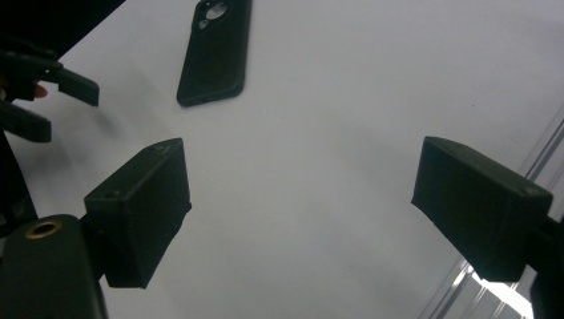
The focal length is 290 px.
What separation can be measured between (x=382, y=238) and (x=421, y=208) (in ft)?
0.329

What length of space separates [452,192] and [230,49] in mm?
282

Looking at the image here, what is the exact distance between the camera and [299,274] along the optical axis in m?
0.197

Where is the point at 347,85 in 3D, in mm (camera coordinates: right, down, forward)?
(58, -65, 254)

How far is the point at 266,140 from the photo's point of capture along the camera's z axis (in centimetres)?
25.6

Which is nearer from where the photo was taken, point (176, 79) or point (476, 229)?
point (476, 229)

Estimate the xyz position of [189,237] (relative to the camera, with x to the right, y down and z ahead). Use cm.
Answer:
(-7.6, 6.5, 23.9)

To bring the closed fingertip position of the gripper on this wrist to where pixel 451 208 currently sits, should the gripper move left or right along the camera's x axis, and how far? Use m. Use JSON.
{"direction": "right", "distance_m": 0.041}

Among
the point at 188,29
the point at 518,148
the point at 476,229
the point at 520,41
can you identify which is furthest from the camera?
the point at 188,29

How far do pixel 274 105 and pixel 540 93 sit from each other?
0.199m

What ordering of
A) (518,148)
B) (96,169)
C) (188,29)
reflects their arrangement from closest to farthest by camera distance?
(518,148) < (96,169) < (188,29)

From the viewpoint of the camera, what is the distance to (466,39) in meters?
0.236

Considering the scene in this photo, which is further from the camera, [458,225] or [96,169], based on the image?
[96,169]

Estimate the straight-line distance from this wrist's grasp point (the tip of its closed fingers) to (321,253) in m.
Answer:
0.106

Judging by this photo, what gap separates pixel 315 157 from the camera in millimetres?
233

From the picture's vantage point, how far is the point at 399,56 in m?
0.250

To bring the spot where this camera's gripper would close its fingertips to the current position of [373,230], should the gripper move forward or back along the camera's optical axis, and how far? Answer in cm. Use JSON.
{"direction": "forward", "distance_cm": 8.2}

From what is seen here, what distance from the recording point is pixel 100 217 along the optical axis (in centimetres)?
6.4

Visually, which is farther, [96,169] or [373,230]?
[96,169]

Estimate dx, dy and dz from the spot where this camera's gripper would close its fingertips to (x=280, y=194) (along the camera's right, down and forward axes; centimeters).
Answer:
(-1.0, 2.1, 11.6)

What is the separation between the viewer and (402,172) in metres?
0.205

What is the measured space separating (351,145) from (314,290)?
10.9 cm

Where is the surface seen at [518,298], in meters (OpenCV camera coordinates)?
(0.126, 0.074, 0.153)

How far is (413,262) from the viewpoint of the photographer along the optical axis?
178 mm

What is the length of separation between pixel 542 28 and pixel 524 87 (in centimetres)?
5.6

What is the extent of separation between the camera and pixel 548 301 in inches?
2.37

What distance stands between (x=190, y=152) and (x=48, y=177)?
19.8 centimetres
